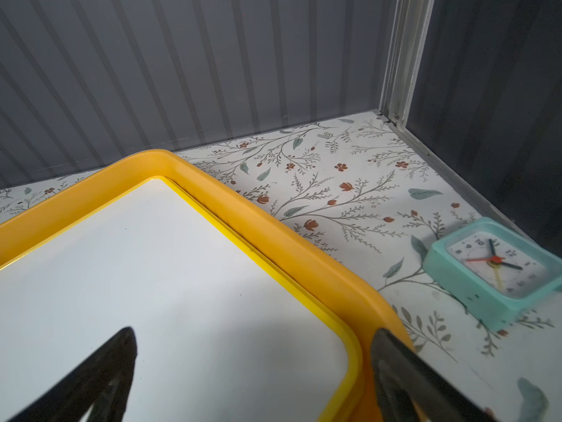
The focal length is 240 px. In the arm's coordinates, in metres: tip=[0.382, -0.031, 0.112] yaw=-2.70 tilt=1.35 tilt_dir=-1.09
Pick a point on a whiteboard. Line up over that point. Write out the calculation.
Whiteboard: at (149, 285)
Spot straight below the gripper: (274, 390)
Gap right in the image ≈ -0.091 m
Gap up in the image ≈ 0.061 m
Image right, in the arm's axes = (cos(yaw), sin(yaw)) = (cos(-2.70), sin(-2.70)) = (-0.904, -0.427)
Image up, in the arm's axes = (-sin(yaw), cos(yaw)) = (0.427, -0.904)
Move = gap right × image right + gap up × image up = -0.091 × (-0.904, -0.427) + 0.061 × (0.427, -0.904) = (0.108, -0.016) m
New position = tip + move = (0.382, -0.031) + (0.108, -0.016) = (0.490, -0.047) m
Length of the move = √(0.108² + (-0.016)²) = 0.109 m
Lined up already (within 0.02 m)? 0.109 ≥ 0.02, so no
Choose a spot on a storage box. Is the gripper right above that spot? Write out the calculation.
Storage box: at (257, 227)
Spot straight below the gripper: (274, 390)
Gap right in the image ≈ -0.006 m
Gap up in the image ≈ 0.092 m
Image right, in the arm's axes = (cos(yaw), sin(yaw)) = (cos(-2.70), sin(-2.70)) = (-0.904, -0.427)
Image up, in the arm's axes = (-sin(yaw), cos(yaw)) = (0.427, -0.904)
Move = gap right × image right + gap up × image up = -0.006 × (-0.904, -0.427) + 0.092 × (0.427, -0.904) = (0.045, -0.081) m
New position = tip + move = (0.382, -0.031) + (0.045, -0.081) = (0.427, -0.112) m
Length of the move = √(0.045² + (-0.081)²) = 0.093 m
Lined up (within 0.02 m)? 0.093 ≥ 0.02, so no
